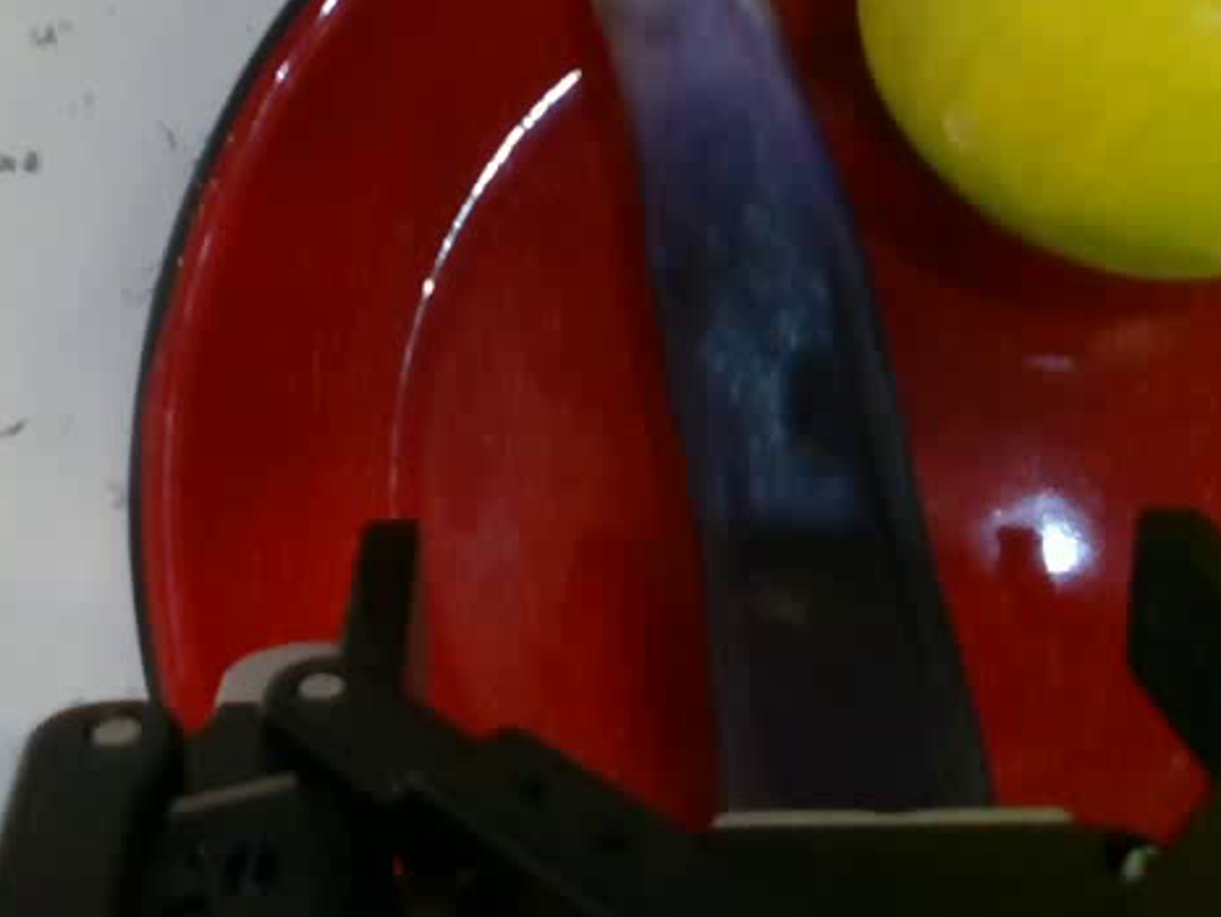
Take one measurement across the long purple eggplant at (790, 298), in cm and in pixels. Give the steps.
Physical span: about 3.0 cm
Opposite edges: (655, 320), (867, 286)
Apparent span = sqrt((867 - 655)^2 + (320 - 286)^2) = 215 px
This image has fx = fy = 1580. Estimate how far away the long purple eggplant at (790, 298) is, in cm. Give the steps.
Distance from the camera = focal length * physical span / apparent span = 1580 * 3.0 / 215 = 22.0 cm
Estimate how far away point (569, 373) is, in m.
0.263
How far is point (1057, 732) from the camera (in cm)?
23.9
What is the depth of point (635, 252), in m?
0.265
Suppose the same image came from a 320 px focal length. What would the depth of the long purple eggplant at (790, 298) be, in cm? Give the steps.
Distance from the camera = focal length * physical span / apparent span = 320 * 3.0 / 215 = 4.5 cm
